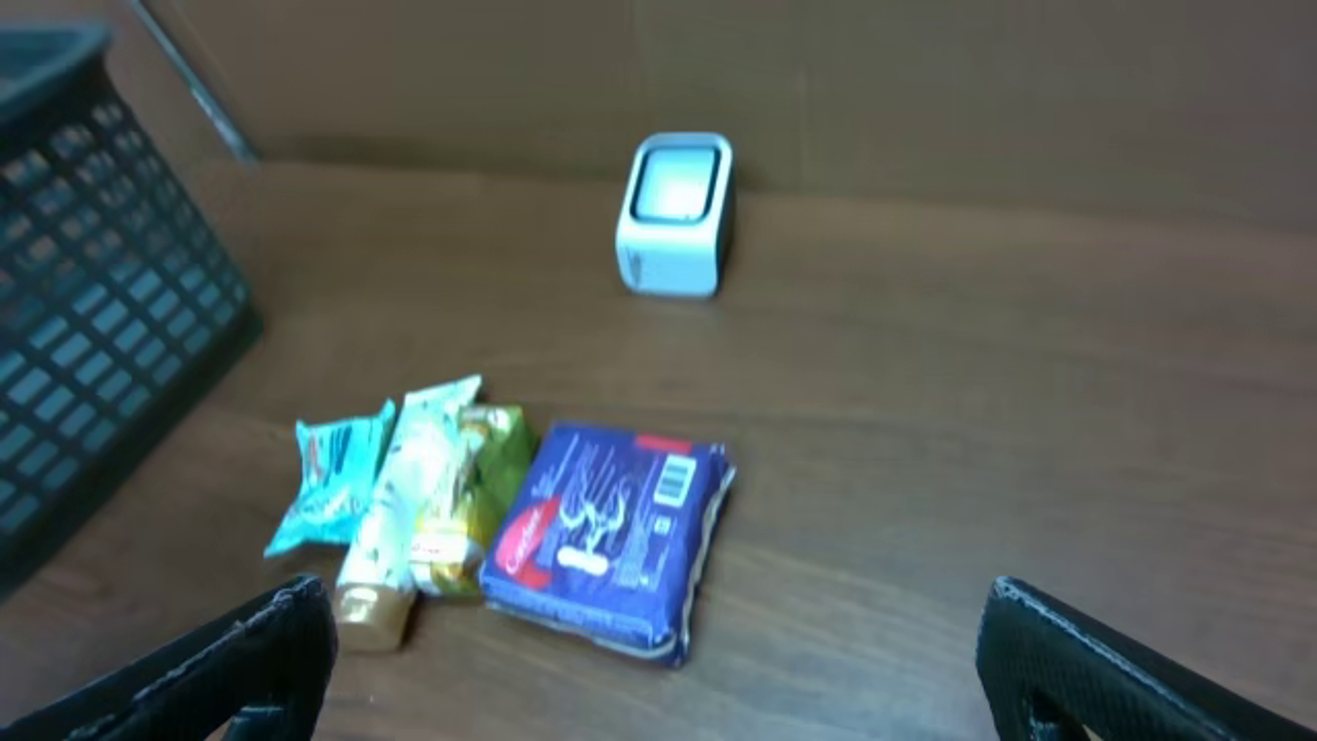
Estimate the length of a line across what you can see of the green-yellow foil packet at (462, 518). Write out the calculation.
Physical size ~ 13.6 cm
Edge pixels: (432, 593), (507, 406)
Size in the image = sqrt((507 - 432)**2 + (593 - 406)**2) = 201 px
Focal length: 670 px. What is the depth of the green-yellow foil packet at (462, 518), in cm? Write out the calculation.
Depth = focal length * physical size / size in the image = 670 * 13.6 / 201 = 45.3 cm
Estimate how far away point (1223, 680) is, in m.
0.338
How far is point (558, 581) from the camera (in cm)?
38.2
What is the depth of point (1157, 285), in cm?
50.5
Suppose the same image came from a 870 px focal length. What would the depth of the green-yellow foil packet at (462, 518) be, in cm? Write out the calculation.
Depth = focal length * physical size / size in the image = 870 * 13.6 / 201 = 58.9 cm
